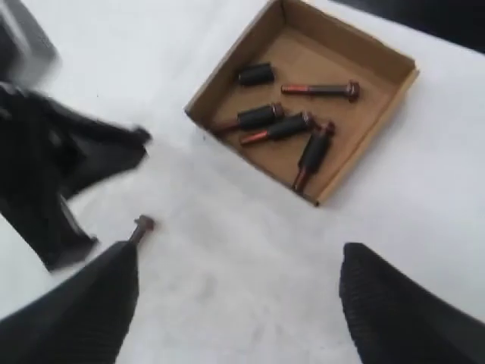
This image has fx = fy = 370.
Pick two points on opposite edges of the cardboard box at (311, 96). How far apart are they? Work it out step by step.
Real size ≈ 15.3 cm
Edges: (235, 44), (372, 138)
Size in pixels = √((372 − 235)² + (138 − 44)²) = 166 px
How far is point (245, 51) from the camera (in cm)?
36.5
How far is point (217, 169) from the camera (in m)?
0.37
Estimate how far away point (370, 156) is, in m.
0.35
